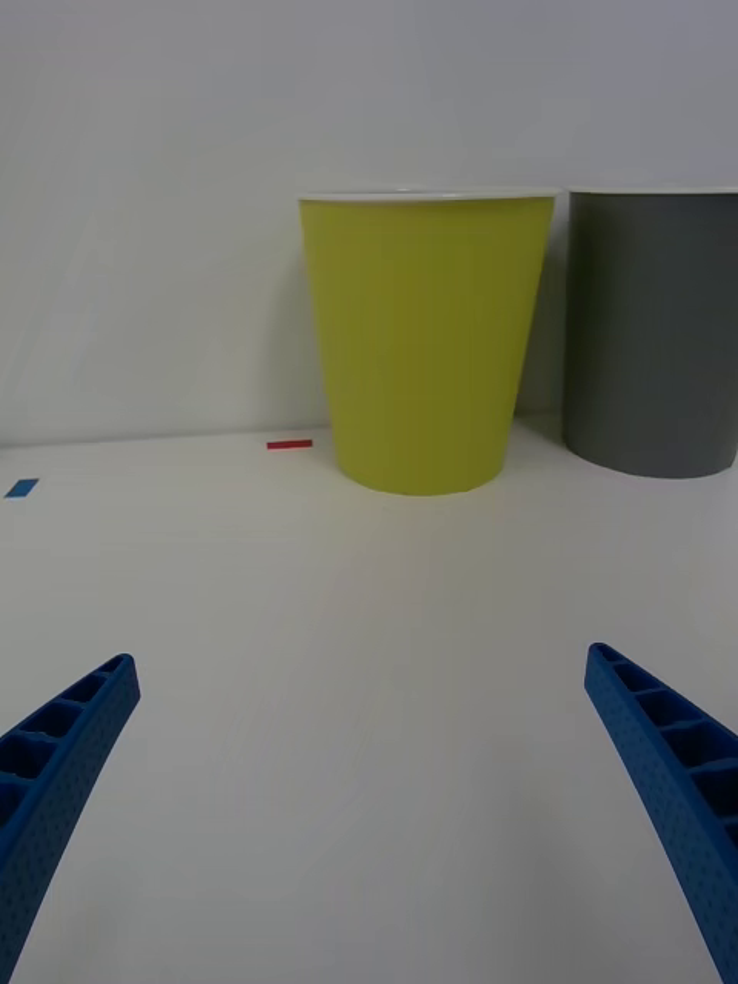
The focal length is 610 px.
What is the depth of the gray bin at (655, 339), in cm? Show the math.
Real span ≈ 22.6 cm
Opposite edges: (651, 192), (651, 474)
Span in pixels = 474 - 192 = 282 px
Depth = focal length × real span / span in pixels = 610 × 22.6 / 282 = 48.9 cm
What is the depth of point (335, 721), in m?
0.300
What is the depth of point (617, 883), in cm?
22.7
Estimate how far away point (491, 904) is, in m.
0.222
